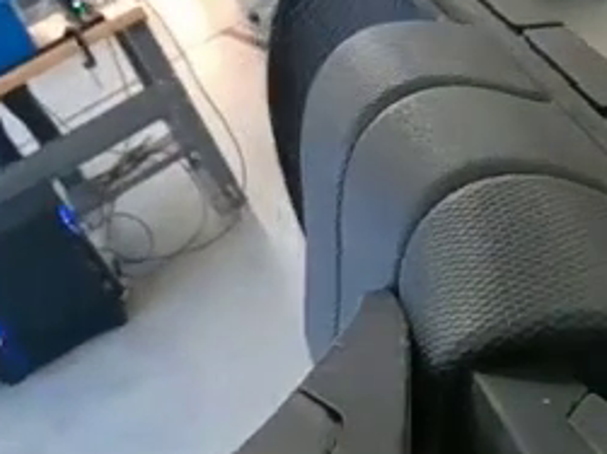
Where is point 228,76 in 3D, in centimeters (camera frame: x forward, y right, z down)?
(432.4, -40.3, -83.3)

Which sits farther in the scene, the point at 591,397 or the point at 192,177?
the point at 192,177

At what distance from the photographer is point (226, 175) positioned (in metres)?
3.011

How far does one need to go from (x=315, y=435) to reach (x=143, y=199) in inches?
132.60

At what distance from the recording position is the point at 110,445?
7.197 feet

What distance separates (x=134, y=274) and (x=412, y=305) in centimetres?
292.3

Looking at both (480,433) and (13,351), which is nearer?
(480,433)

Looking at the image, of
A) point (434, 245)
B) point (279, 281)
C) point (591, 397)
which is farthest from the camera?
point (279, 281)

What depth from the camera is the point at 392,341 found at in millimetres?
88

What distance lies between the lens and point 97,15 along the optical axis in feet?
8.821

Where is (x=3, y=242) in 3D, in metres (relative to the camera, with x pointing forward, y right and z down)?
(2.495, -0.921, 0.046)

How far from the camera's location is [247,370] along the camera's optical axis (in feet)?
7.213

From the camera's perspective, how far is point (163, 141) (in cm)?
308.7

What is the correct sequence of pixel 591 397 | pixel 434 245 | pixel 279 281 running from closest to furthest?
pixel 591 397, pixel 434 245, pixel 279 281

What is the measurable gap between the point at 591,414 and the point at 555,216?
0.117 feet

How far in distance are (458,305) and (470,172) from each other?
24 millimetres

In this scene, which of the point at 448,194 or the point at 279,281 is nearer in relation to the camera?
the point at 448,194

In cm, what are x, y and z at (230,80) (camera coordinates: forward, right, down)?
(425.4, -38.4, -79.4)

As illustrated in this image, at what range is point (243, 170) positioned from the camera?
329.2 cm

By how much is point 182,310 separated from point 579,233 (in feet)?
8.377

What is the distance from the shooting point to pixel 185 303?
8.650 feet

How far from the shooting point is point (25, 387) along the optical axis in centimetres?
263.7
